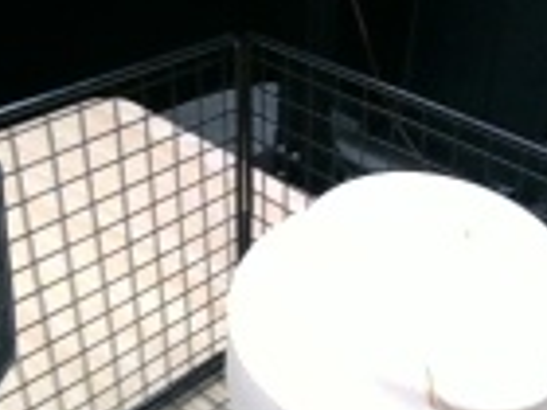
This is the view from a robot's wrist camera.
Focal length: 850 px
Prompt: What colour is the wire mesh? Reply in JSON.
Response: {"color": "black"}

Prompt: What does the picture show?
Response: A bright white rounded object sits in front of black wire mesh panels, with a pale surface behind them and a dark background.

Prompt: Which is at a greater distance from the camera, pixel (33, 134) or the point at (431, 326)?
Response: pixel (33, 134)

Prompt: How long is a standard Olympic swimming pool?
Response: A standard Olympic swimming pool is 50 metres long.

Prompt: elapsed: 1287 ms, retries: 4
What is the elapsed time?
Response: 1287 ms

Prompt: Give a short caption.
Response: White round object by wire mesh

